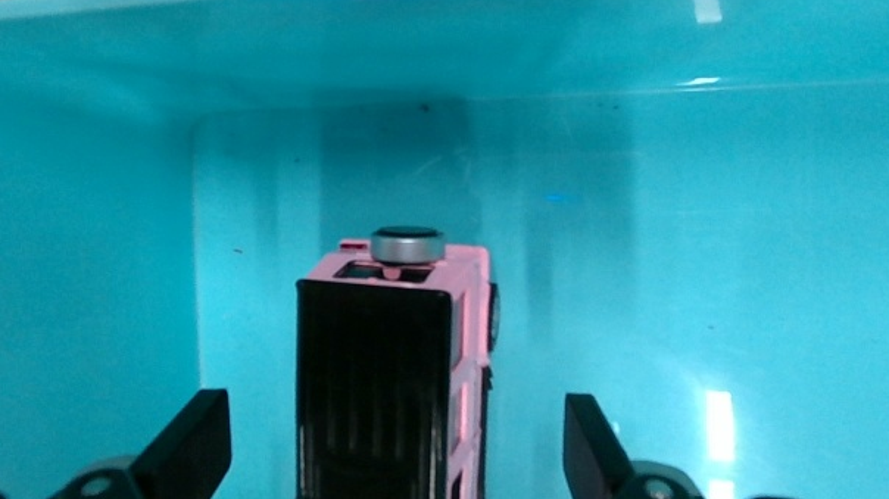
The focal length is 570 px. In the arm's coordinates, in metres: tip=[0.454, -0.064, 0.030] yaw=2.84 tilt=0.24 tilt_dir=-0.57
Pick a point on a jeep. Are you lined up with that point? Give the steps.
Jeep: at (392, 418)
Going straight down, the gripper lands at: (401, 405)
Gap right in the image ≈ 0.004 m
Gap up in the image ≈ 0.004 m
Image right, in the arm's axes = (cos(yaw), sin(yaw)) = (cos(2.84), sin(2.84)) = (-0.955, 0.297)
Image up, in the arm's axes = (-sin(yaw), cos(yaw)) = (-0.297, -0.955)
Move = gap right × image right + gap up × image up = 0.004 × (-0.955, 0.297) + 0.004 × (-0.297, -0.955) = (-0.005, -0.003) m
New position = tip + move = (0.454, -0.064) + (-0.005, -0.003) = (0.449, -0.067) m
Length of the move = √((-0.005)² + (-0.003)²) = 0.006 m
Lined up (within 0.02 m)? 0.006 < 0.02, so yes
